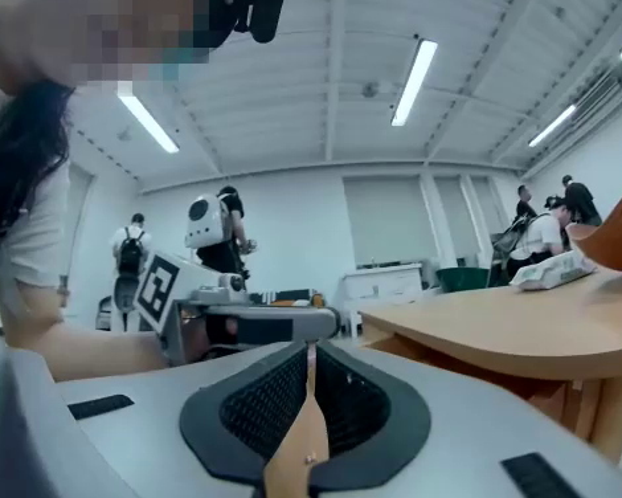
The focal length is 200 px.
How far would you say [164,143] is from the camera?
208.8 centimetres

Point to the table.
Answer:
(565, 318)

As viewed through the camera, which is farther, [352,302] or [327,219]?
[327,219]

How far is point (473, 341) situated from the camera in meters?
0.144

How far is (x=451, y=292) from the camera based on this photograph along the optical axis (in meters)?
2.503

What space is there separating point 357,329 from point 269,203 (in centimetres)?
234.8

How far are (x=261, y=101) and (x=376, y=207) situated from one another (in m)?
2.430

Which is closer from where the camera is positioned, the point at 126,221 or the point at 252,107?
the point at 252,107

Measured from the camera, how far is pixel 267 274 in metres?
2.967

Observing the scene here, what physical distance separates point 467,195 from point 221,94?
4.568m

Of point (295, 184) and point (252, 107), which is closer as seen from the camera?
point (252, 107)

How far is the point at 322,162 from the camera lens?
322.4 centimetres

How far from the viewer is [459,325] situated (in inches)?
8.39

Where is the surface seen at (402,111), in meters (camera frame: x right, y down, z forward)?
(1.141, -1.698, 2.057)

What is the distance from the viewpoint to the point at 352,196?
11.131ft

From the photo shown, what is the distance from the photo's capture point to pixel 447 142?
9.757 ft

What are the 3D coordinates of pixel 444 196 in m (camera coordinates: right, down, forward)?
(2.603, -1.017, 3.425)

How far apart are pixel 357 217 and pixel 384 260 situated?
83.0 centimetres
